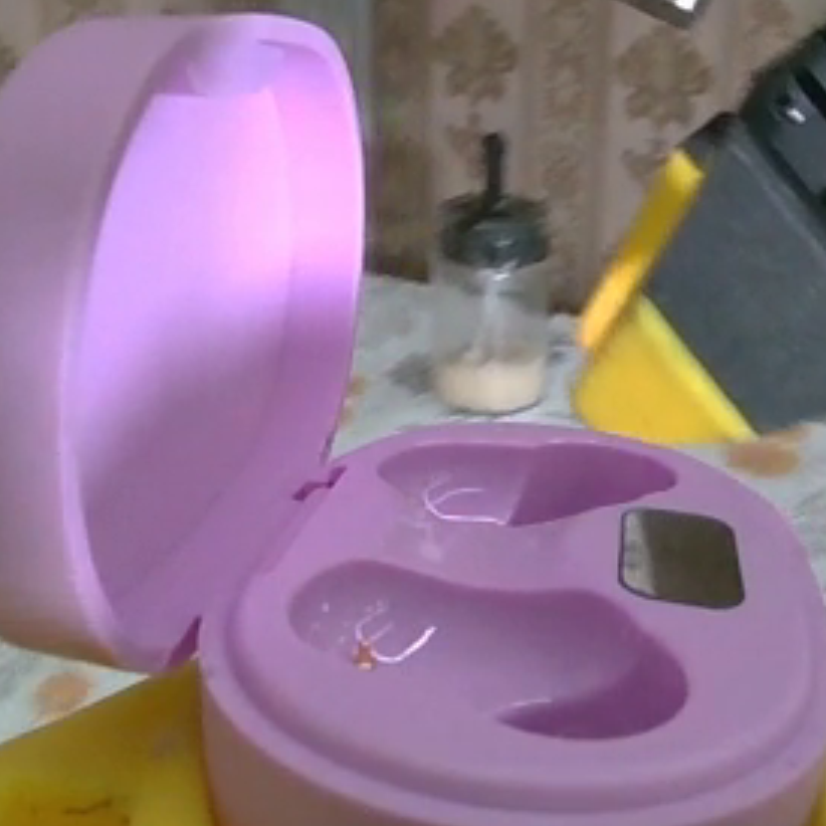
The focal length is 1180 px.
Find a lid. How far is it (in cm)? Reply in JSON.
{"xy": [146, 284], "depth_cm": 8.2}
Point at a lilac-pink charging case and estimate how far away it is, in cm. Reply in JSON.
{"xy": [513, 782], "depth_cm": 5.6}
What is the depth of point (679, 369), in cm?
22.0
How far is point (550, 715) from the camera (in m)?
0.070
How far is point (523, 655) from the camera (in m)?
0.071
